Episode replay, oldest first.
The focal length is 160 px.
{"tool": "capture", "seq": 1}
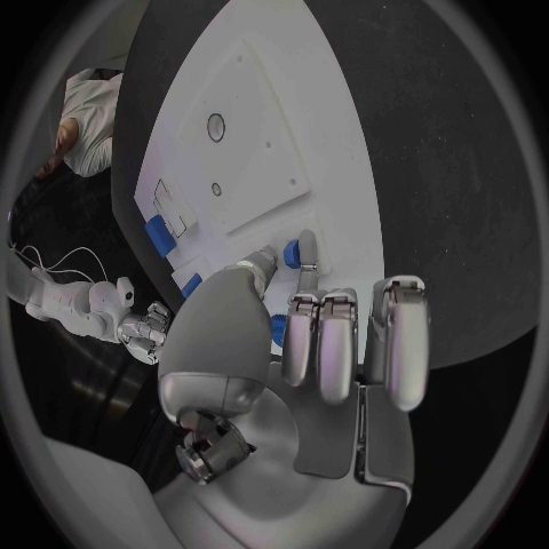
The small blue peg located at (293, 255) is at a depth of 13.2cm.
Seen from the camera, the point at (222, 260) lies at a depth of 21.7cm.
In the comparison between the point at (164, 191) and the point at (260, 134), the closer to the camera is the point at (260, 134).
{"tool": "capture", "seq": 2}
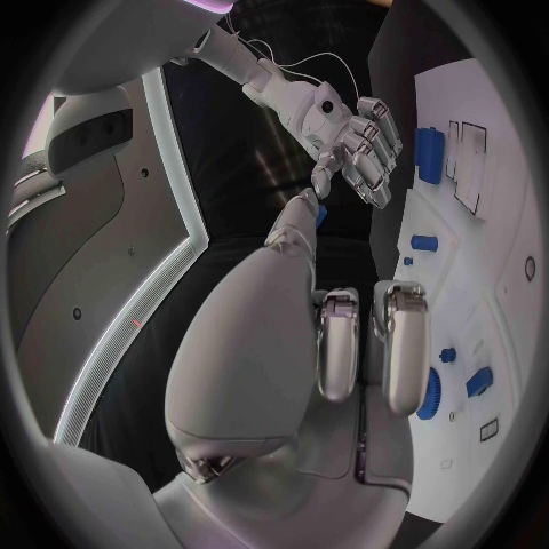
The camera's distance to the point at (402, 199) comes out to 26.5cm.
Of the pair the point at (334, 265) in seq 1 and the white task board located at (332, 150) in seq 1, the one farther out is the point at (334, 265) in seq 1.
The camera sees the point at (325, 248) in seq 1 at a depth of 13.9cm.
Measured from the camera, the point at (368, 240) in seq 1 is 12.2cm away.
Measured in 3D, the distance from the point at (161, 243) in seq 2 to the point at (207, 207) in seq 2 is 55.6cm.
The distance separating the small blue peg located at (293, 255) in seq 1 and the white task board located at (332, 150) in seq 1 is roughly 7.7cm.
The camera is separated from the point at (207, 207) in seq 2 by 149.0cm.
